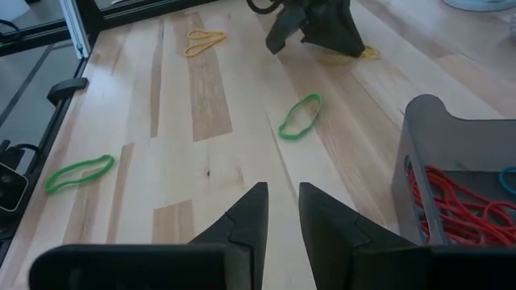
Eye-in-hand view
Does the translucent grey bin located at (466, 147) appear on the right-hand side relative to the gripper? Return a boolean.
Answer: true
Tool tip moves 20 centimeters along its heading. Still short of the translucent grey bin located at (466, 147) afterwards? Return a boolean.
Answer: false
